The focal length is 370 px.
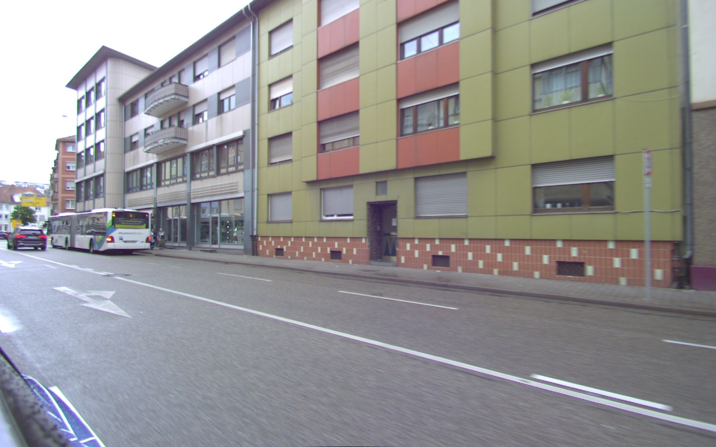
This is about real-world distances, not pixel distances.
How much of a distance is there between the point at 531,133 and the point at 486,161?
1582 millimetres

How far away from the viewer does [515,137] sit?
11.7 meters

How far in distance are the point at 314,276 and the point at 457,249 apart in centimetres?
508

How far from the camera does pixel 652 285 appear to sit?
948cm

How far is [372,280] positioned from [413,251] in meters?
2.71

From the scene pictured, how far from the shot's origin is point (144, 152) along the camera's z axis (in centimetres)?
2945

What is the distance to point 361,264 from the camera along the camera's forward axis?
51.9ft

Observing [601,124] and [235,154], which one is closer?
[601,124]

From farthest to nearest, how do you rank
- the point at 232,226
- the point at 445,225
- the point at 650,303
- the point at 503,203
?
the point at 232,226 → the point at 445,225 → the point at 503,203 → the point at 650,303

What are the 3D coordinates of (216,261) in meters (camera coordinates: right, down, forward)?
(-6.94, 1.94, 19.05)

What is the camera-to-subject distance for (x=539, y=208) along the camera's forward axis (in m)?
11.4

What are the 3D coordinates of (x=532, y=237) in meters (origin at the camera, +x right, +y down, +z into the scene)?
(5.52, 0.46, 11.39)

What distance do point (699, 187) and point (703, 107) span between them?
190cm

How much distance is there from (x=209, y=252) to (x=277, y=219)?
682 centimetres

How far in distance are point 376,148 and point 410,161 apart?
1.71 meters

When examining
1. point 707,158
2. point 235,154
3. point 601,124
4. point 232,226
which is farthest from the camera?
point 232,226

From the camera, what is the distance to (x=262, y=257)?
2060 cm

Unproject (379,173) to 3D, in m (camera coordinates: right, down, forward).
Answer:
(1.12, -1.93, 15.26)

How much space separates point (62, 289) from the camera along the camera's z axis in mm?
9158

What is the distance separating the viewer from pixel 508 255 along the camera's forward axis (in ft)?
39.0

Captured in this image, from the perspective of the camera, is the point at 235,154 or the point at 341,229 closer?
the point at 341,229

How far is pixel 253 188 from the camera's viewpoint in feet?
69.8

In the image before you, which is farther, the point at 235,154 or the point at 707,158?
the point at 235,154
